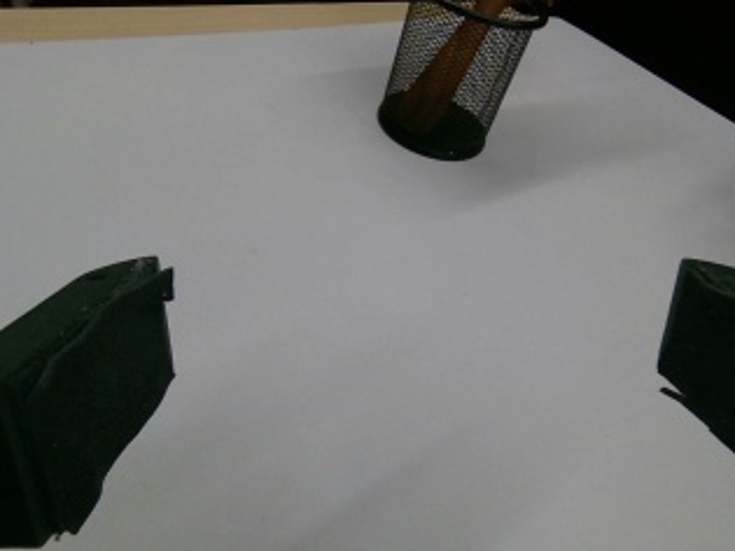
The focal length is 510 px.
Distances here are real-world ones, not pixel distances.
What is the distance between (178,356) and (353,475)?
85 millimetres

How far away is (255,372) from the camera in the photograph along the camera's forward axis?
8.33 inches

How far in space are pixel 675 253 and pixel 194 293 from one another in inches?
12.25

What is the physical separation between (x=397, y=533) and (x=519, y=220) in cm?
21.2

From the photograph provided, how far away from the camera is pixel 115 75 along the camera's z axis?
1.086 ft

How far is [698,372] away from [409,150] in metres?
0.290

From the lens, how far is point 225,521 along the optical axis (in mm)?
171

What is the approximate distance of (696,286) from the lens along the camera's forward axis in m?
0.082

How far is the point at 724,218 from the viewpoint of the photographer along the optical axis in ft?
1.277

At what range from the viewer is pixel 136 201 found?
260 millimetres

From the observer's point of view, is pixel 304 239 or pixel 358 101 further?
pixel 358 101

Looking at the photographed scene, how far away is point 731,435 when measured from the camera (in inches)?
3.01

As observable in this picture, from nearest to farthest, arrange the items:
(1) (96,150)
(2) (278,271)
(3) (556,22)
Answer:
(2) (278,271) < (1) (96,150) < (3) (556,22)

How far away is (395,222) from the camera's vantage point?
296 millimetres

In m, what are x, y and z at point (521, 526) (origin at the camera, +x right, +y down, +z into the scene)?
(0.059, 0.097, 0.192)

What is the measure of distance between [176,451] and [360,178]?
193 mm

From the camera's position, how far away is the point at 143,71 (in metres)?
0.343

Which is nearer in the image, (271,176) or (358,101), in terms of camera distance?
(271,176)

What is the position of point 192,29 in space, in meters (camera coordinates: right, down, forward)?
(-0.153, -0.215, 0.445)

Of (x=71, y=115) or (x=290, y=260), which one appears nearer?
(x=290, y=260)

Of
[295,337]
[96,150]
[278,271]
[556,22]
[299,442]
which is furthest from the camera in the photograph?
[556,22]

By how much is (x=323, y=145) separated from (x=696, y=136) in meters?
0.390

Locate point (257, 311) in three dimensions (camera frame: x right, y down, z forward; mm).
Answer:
(-50, 16, 232)
